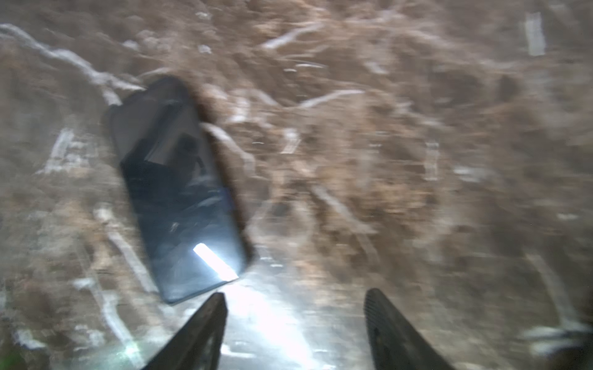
What's the distance from my viewpoint to the point at (456, 339)?
(A) 246 millimeters
(B) 128 millimeters
(C) 474 millimeters
(D) 911 millimeters
Answer:
B
Is the point at (178, 275) more than 95 millimeters from where the picture was taken?
(A) Yes
(B) No
Answer:
A
Distance, the point at (456, 339) to the point at (430, 85)?
(A) 95 millimeters
(B) 153 millimeters
(C) 395 millimeters
(D) 246 millimeters
Answer:
B
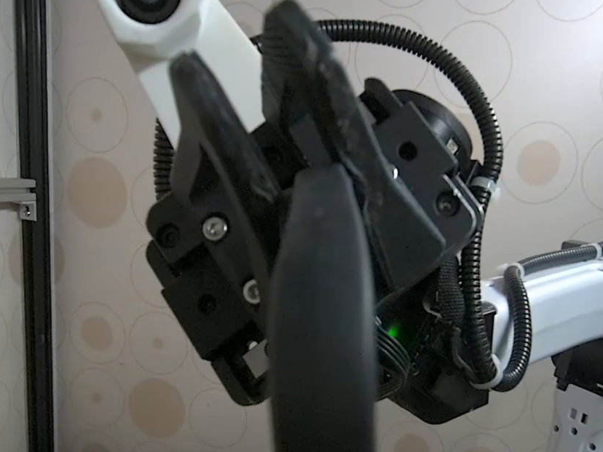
What's the distance from my viewpoint to the point at (202, 245)?
(A) 158 millimeters
(B) 658 millimeters
(C) 323 millimeters
Answer:
A
Is the point at (563, 159) more than 870 millimeters from where the picture was taken?
(A) No
(B) Yes
Answer:
A
Distance, the point at (563, 159) to the point at (202, 245)?
(A) 675 millimeters
(B) 992 millimeters
Answer:
A
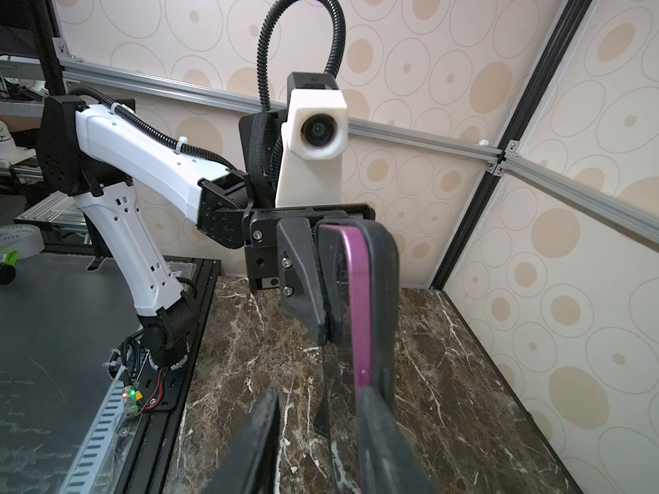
What's the distance from my viewpoint to the point at (402, 202)?
(A) 811 millimeters
(B) 171 millimeters
(C) 373 millimeters
(D) 1765 millimeters
Answer:
A
Is the point at (488, 354) more than 400 millimeters from where the picture was taken?
(A) Yes
(B) No
Answer:
A
Distance, the point at (402, 202) to the point at (419, 232)?
(A) 250 millimeters
(B) 126 millimeters
Answer:
B
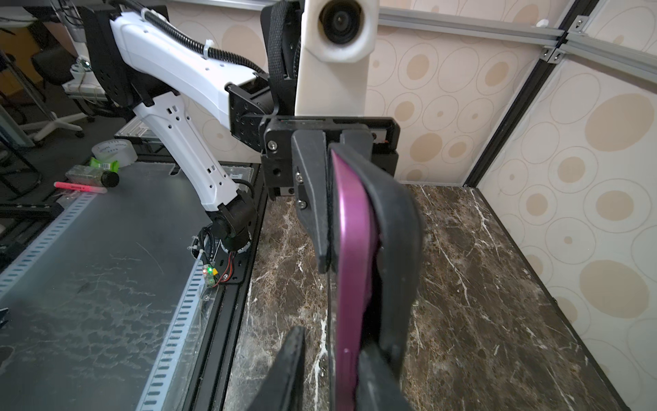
What's the distance from my viewpoint to the point at (471, 173)?
(A) 115 millimeters
(B) 223 millimeters
(C) 432 millimeters
(D) 838 millimeters
Answer:
D
Is the point at (320, 79) more than 70 millimeters from where the picture was taken?
(A) Yes
(B) No
Answer:
A
Distance, the point at (432, 237) to the point at (471, 173)?
(A) 356 millimeters
(B) 551 millimeters
(C) 230 millimeters
(D) 148 millimeters
Answer:
A
